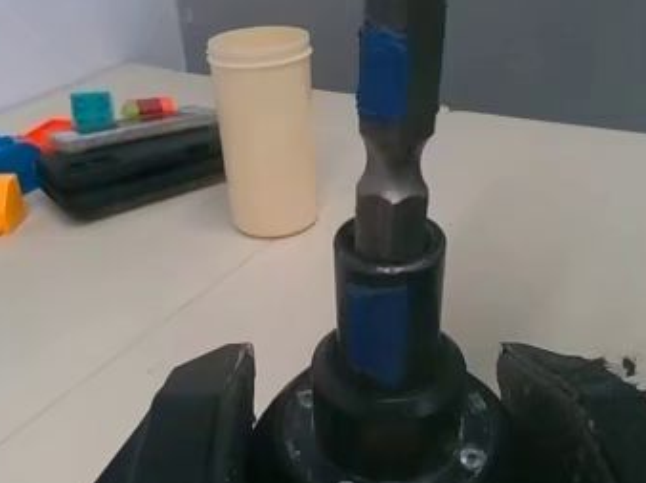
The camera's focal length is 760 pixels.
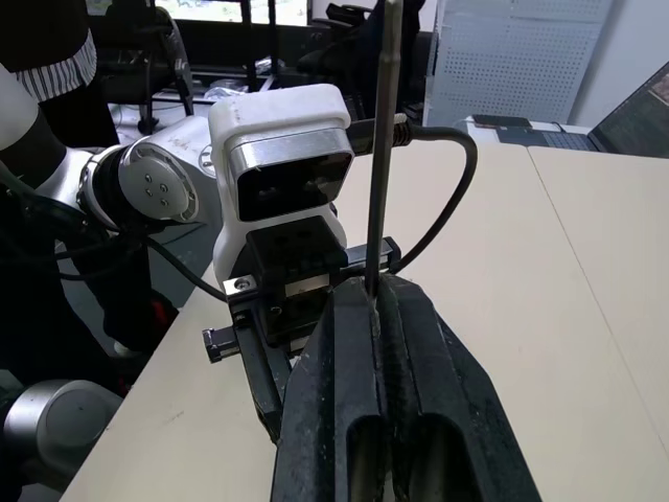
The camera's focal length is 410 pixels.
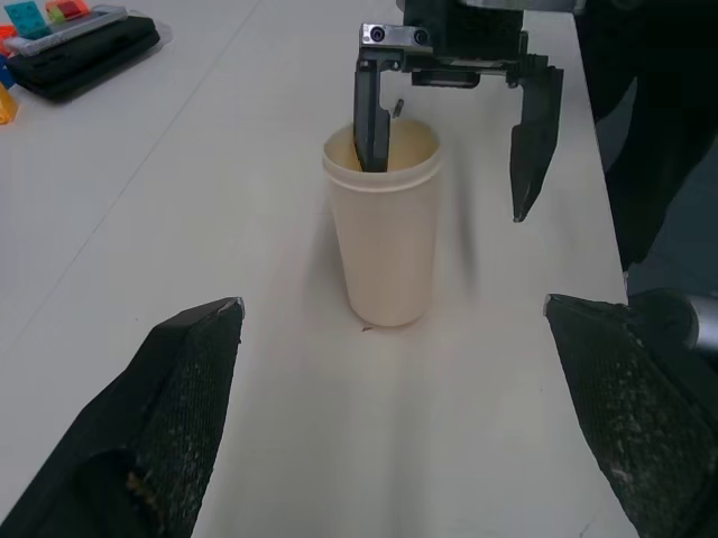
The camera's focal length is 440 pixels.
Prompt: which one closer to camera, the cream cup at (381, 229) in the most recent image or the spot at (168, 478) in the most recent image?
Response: the spot at (168, 478) in the most recent image

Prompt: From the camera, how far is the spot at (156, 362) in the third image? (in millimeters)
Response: about 67 millimeters

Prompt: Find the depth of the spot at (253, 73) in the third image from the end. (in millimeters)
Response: about 427 millimeters

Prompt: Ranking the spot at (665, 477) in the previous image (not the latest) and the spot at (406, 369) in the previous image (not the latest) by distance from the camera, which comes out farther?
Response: the spot at (665, 477) in the previous image (not the latest)

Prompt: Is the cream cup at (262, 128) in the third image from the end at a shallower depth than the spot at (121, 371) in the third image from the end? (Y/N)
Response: N

